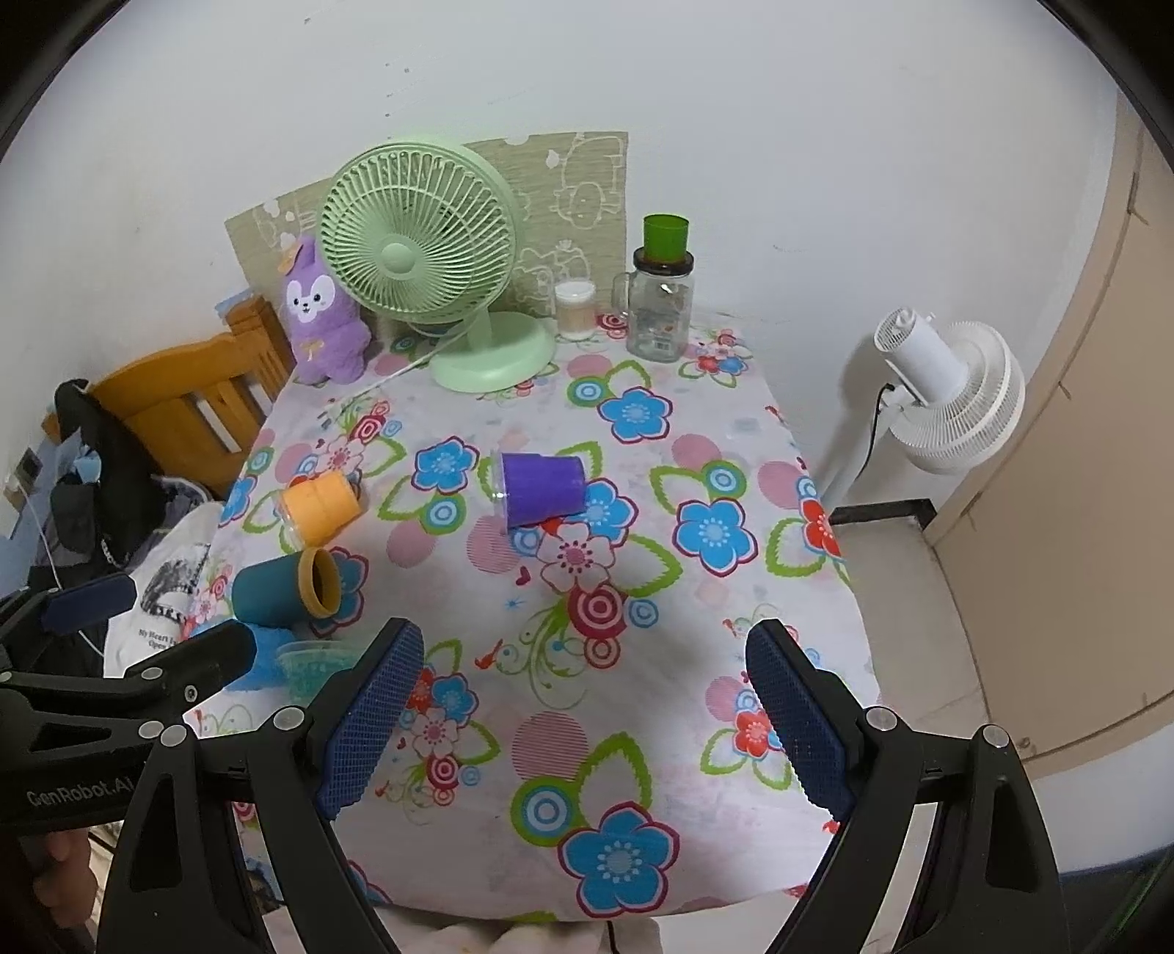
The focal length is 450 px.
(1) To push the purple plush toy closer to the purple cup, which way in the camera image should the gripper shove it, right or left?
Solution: Right
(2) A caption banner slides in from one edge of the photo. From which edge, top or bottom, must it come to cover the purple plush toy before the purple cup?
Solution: Top
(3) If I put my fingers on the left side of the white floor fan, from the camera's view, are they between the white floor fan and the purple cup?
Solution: Yes
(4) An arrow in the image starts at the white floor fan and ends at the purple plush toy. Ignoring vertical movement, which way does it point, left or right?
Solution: Left
